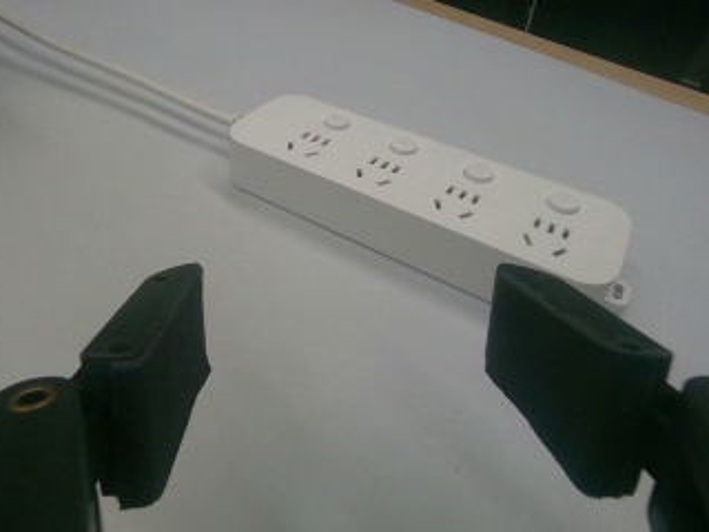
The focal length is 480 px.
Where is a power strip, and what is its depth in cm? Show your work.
Pixel: (446, 209)
Endpoints: (233, 141), (616, 274)
Apparent size = √((616 − 233)² + (274 − 141)²) = 405 px
True size ≈ 18.7 cm
Distance = focal length × true size / apparent size = 480 × 18.7 / 405 = 22.2 cm
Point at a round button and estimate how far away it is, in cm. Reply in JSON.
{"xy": [563, 202], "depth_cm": 22.3}
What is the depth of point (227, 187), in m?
0.278
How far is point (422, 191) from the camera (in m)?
0.229
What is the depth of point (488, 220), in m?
0.215
